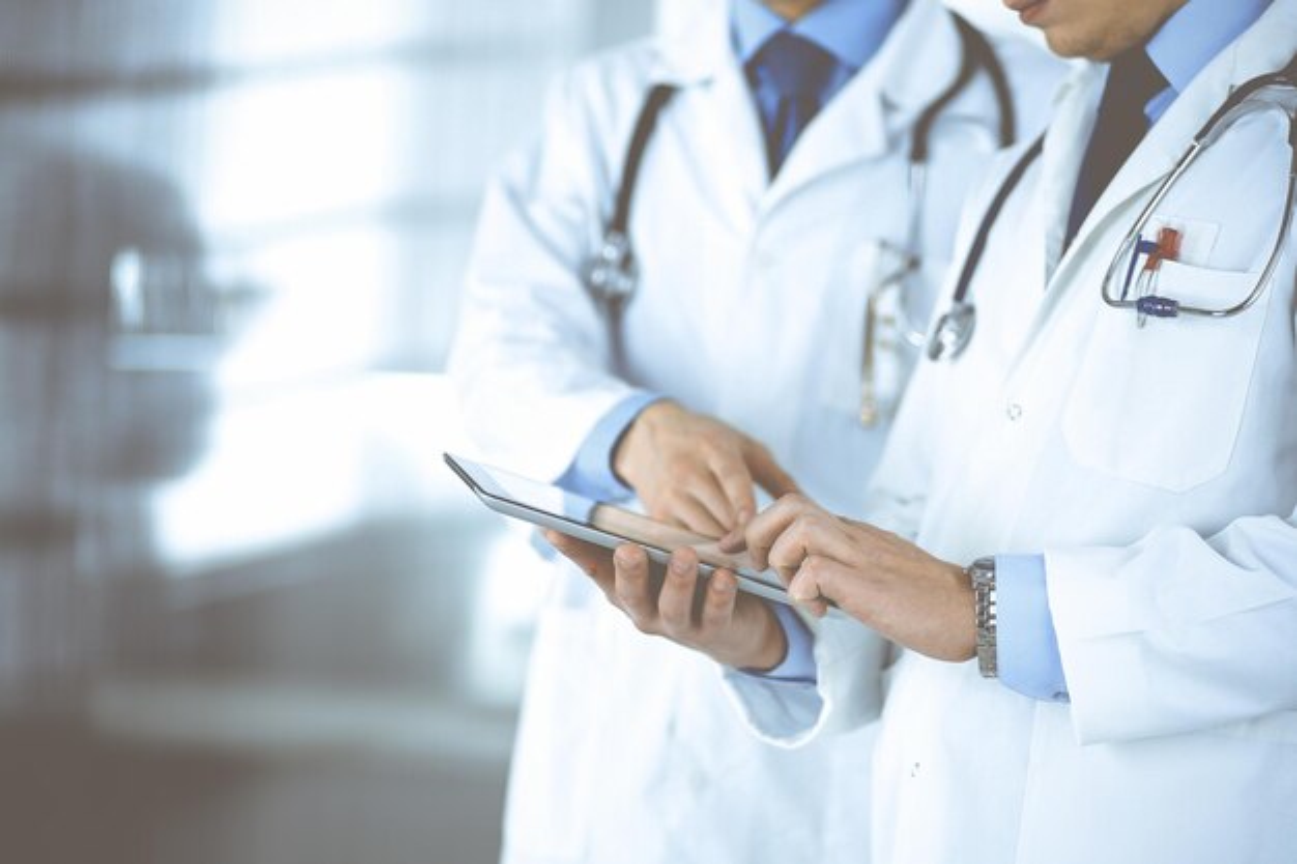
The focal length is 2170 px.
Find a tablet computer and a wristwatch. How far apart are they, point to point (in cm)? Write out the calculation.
Tablet computer: at (603, 525), depth: about 132.0 cm
Wristwatch: at (985, 614), depth: about 125.4 cm
Difference across the image: about 22.7 cm
Depth difference = 132.0 - 125.4 = 6.6 cm
Distance = sqrt(difference across the image^2 + depth difference^2) = sqrt(22.7^2 + 6.6^2) = 23.6 cm
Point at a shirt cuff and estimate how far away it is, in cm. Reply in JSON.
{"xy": [1026, 630], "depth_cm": 124.4}
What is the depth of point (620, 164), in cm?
181.5
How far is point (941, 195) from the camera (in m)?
1.74
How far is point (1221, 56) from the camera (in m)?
1.32
